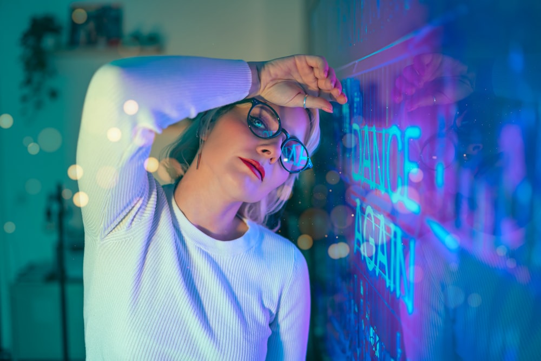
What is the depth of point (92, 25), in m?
1.127
